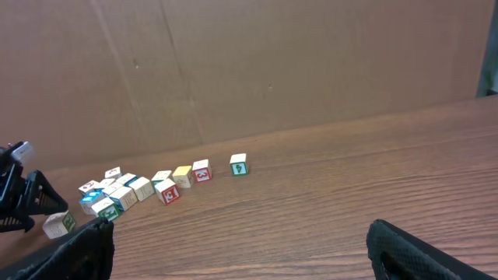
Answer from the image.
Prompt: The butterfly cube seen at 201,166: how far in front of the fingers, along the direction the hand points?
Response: 34.5 cm

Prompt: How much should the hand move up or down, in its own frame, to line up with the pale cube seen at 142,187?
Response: Down by 20.5 cm

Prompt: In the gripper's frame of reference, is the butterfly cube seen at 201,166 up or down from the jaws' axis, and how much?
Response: Down by 17.8 cm

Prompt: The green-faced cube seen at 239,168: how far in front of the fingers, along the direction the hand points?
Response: 34.0 cm

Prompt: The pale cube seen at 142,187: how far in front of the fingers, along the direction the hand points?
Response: 31.4 cm

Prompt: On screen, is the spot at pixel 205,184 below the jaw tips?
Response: No

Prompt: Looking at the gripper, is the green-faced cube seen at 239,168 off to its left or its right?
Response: Left

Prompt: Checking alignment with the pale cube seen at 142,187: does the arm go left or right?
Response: Left

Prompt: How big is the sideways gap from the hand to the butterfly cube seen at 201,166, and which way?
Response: Left by 9.0 cm

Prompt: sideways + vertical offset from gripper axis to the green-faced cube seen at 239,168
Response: Left by 1.7 cm; down by 17.8 cm

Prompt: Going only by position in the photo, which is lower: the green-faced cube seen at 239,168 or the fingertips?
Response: The fingertips

